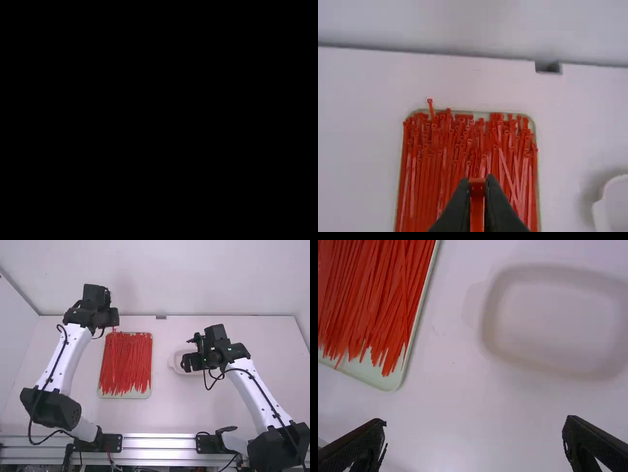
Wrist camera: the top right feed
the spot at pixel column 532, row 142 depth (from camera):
15.1 in
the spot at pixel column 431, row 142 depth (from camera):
13.9 in
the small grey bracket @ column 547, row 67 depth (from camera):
17.9 in
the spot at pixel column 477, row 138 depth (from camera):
14.7 in
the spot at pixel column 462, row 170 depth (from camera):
13.8 in
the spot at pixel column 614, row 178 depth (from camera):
14.0 in
